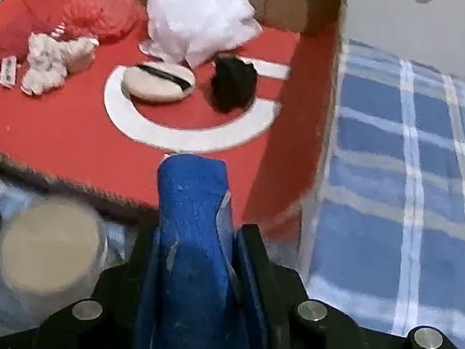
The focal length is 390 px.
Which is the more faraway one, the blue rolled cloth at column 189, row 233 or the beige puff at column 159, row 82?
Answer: beige puff
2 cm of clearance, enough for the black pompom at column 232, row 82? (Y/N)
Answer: N
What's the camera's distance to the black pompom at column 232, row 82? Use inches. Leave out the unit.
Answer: 10.1
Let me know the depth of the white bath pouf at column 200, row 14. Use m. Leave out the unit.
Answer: 0.290
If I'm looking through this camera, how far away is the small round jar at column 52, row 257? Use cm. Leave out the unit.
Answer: 11.1
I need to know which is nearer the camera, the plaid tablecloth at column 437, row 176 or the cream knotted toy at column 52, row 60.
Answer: plaid tablecloth
